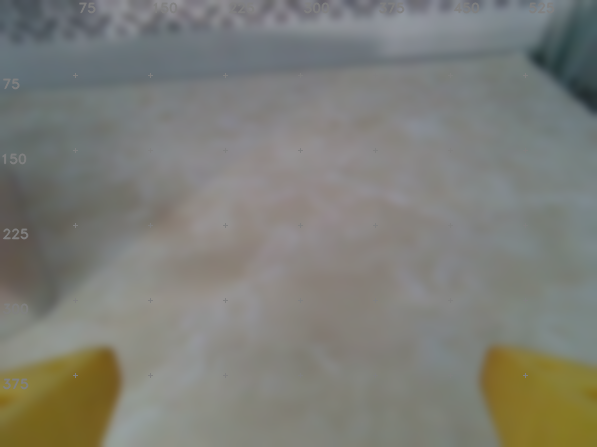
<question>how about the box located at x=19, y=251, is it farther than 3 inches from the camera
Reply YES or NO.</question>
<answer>YES</answer>
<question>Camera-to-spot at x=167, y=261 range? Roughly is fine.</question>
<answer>about 9 inches</answer>
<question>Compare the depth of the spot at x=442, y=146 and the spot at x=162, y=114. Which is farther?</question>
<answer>the spot at x=162, y=114</answer>
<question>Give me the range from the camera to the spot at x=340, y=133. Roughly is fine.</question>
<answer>about 12 inches</answer>
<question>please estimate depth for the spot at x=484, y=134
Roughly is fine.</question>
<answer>about 12 inches</answer>
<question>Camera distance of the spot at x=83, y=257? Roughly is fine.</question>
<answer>about 9 inches</answer>
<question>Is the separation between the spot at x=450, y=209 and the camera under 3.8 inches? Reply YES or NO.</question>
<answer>NO</answer>
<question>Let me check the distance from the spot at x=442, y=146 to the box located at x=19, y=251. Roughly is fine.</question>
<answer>about 11 inches</answer>
